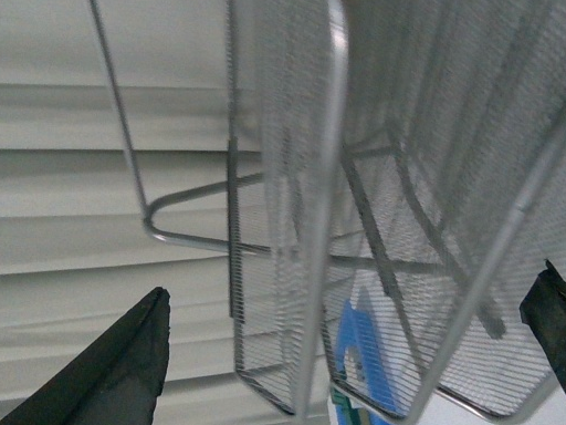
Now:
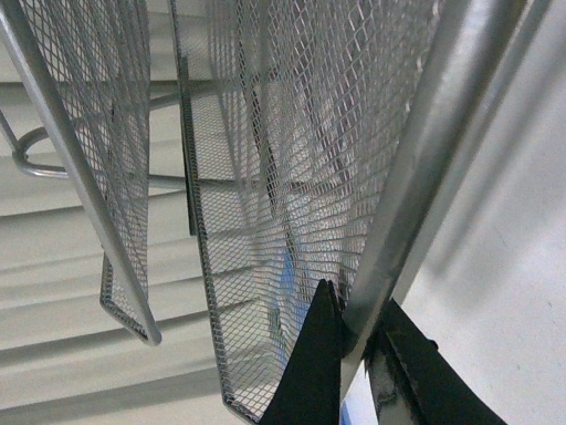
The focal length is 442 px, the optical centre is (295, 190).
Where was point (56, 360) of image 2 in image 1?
hidden
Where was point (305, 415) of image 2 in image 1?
on the gripper
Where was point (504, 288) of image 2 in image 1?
out of view
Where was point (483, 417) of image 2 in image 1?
on the gripper
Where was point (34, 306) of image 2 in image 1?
hidden
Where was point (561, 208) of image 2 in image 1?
out of view
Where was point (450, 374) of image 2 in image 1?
on the gripper
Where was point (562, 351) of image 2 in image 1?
out of view
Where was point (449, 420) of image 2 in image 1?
on the gripper
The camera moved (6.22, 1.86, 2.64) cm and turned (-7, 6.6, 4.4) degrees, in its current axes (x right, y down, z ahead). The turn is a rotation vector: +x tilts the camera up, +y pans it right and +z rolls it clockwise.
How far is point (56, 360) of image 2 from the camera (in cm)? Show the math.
Same point in image 1: hidden, so can't triangulate
Depth by eye ~ 76.6 cm
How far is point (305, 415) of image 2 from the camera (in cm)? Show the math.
Same point in image 1: it moves with the camera, so can't triangulate
Depth by eye ~ 6.3 cm
